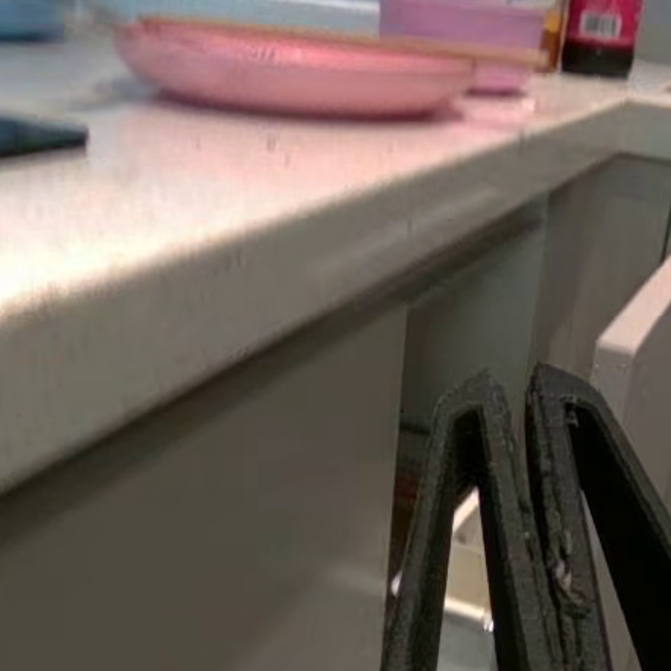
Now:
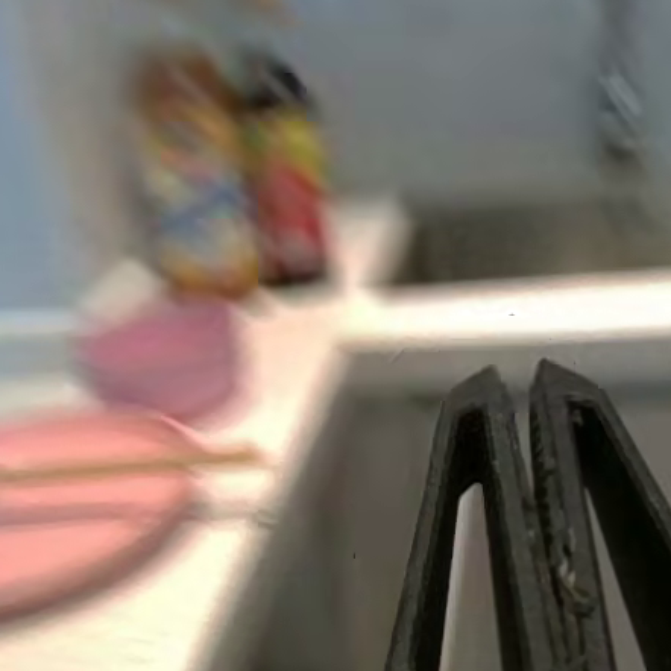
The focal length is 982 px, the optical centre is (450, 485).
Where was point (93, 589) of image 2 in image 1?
[349, 125]
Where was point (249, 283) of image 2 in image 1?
[545, 51]
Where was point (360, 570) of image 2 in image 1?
[563, 358]
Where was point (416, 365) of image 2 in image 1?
out of view
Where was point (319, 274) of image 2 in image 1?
[614, 64]
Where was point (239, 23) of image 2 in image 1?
out of view
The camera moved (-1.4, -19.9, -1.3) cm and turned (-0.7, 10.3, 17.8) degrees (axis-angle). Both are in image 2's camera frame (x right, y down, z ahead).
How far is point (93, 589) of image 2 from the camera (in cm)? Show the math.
Match in image 1: (349, 125)
Lens distortion: small
Without the rotation = (349, 125) rotated by (0.7, -10.3, -17.8) degrees = (53, 173)
Parallax in y = 173 - 589 = -416 px
Pixels from centre = 173 - 485 = -312 px
Depth = (focal length * move down - pixels from centre * move ahead) / parallax = (982 * (-19.9) - (-312) * (-1.3)) / (-416) = (-19541.8 - 405.6) / (-416) = -19947.4 / (-416) = 48.0 cm
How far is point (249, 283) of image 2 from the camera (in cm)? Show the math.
Match in image 1: (545, 51)
Lens distortion: small
Without the rotation = (545, 51) rotated by (0.7, -10.3, -17.8) degrees = (229, 51)
Parallax in y = 51 - 283 = -232 px
Pixels from centre = 51 - 485 = -434 px
Depth = (focal length * move down - pixels from centre * move ahead) / parallax = (982 * (-19.9) - (-434) * (-1.3)) / (-232) = (-19541.8 - 564.2) / (-232) = -20106 / (-232) = 86.7 cm
